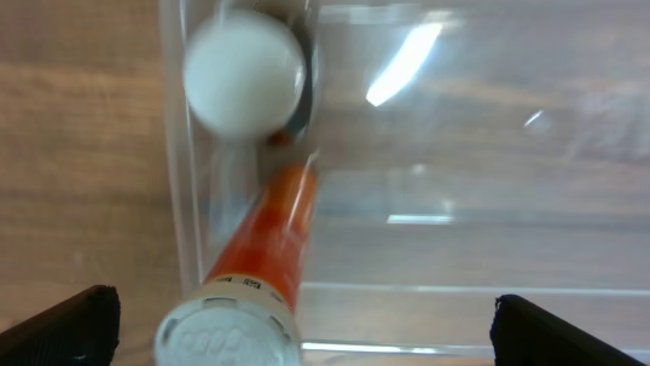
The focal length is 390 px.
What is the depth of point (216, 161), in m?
0.221
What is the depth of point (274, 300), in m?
0.089
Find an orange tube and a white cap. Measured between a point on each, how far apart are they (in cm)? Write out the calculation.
Orange tube: pixel (263, 254), depth ~ 11.3 cm
White cap: pixel (226, 340), depth ~ 8.4 cm
Difference across the image ~ 1.3 cm
Depth difference = 11.3 - 8.4 = 2.9 cm
Distance = sqrt(difference across the image**2 + depth difference**2) = sqrt(1.3**2 + 2.9**2) = 3.2 cm
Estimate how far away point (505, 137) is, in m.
0.209
